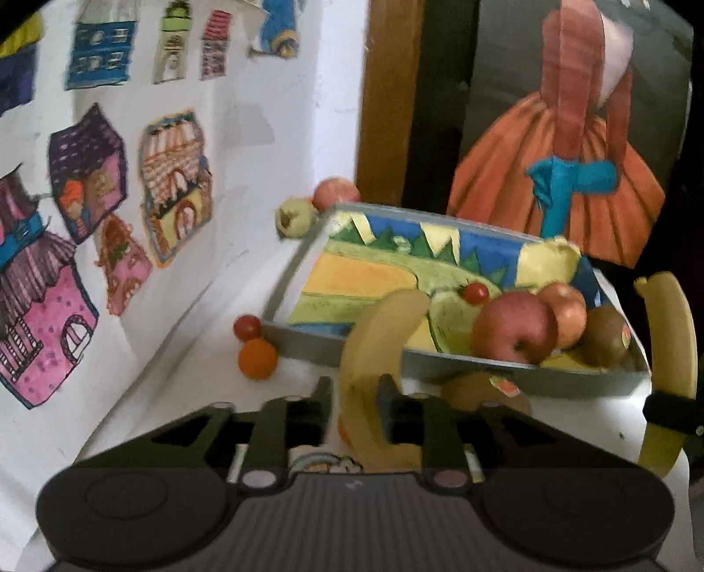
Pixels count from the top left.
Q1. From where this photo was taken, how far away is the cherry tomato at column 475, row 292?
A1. about 32.2 centimetres

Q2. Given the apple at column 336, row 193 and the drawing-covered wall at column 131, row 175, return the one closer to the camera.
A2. the drawing-covered wall

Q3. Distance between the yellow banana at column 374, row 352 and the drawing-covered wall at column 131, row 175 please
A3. about 17.9 centimetres

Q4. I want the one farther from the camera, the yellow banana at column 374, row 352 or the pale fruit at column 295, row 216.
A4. the pale fruit

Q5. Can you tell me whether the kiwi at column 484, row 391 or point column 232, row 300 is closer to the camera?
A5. the kiwi at column 484, row 391

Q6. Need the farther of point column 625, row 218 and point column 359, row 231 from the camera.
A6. point column 625, row 218

